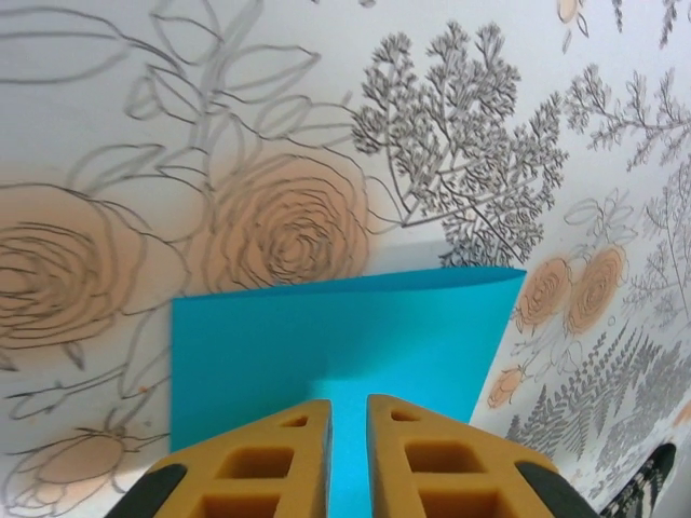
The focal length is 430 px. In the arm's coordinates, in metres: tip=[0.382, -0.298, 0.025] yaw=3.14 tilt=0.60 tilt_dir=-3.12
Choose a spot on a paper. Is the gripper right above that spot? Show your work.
Paper: at (414, 337)
Where the gripper would land: (328, 395)
Error right in the image ≈ 0.024 m
Error up in the image ≈ 0.008 m
Image right, in the arm's axes = (cos(yaw), sin(yaw)) = (cos(3.14), sin(3.14)) = (-1.000, 0.002)
Image up, in the arm's axes = (-sin(yaw), cos(yaw)) = (-0.002, -1.000)
Move = error right * image right + error up * image up = 0.024 * (-1.000, 0.002) + 0.008 * (-0.002, -1.000) = (-0.024, -0.008) m
Target = tip + move = (0.382, -0.298) + (-0.024, -0.008) = (0.358, -0.306) m
Distance to move = sqrt((-0.024)^2 + (-0.008)^2) = 0.025 m
Lined up (within 0.02 m)? 0.025 >= 0.02, so no
